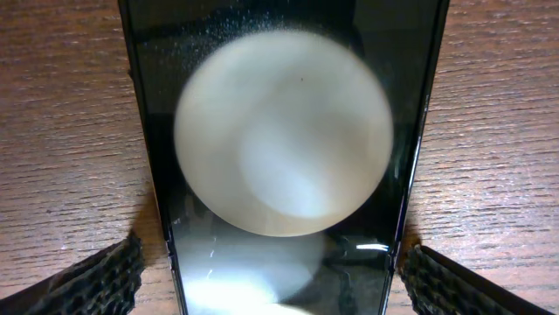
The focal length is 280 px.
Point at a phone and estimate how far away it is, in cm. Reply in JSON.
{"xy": [319, 274], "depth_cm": 9.9}
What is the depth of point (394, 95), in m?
0.076
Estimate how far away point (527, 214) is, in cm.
9.0
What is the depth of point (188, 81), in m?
0.074
